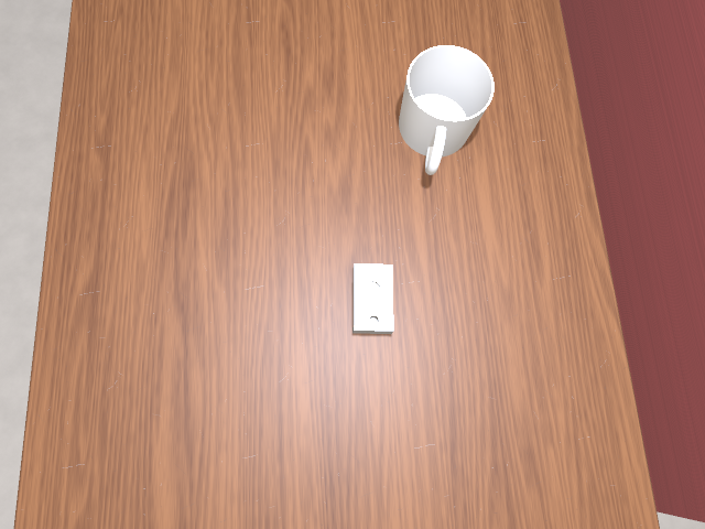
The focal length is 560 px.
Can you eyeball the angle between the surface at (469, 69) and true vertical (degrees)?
2°
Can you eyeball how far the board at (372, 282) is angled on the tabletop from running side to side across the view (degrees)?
90°
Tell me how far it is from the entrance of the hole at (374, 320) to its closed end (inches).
0.3 inches
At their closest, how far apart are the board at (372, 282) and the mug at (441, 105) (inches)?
3.7 inches
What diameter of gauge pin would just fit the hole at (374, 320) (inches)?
0.3 inches
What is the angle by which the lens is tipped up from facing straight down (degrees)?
17°
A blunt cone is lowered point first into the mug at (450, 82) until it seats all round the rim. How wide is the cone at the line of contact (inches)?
3.1 inches
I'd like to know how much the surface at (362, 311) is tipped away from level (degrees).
0°
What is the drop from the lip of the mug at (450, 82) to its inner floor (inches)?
2.9 inches
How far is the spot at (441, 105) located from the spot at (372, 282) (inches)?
8.4 inches
